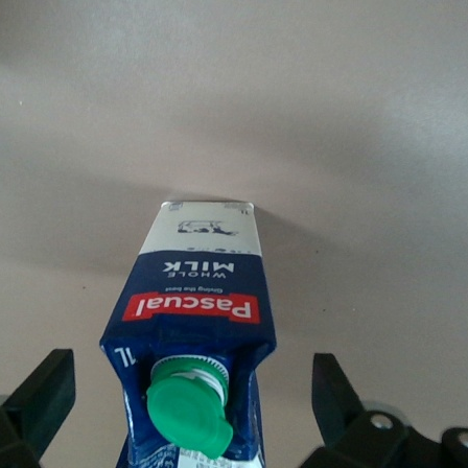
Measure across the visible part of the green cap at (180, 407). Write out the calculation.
Physical size ≈ 2.6 cm
Edge pixels: (147, 407), (223, 407)
Apparent size = 223 − 147 = 76 px
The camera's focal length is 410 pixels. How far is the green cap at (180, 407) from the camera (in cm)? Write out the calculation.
Depth = focal length × physical size ÷ apparent size = 410 × 2.6 ÷ 76 = 14.0 cm
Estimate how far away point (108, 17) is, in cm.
28.7
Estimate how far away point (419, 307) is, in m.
0.36
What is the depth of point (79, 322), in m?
0.37
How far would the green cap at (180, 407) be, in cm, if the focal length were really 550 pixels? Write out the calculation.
Depth = focal length × physical size ÷ apparent size = 550 × 2.6 ÷ 76 = 18.8 cm
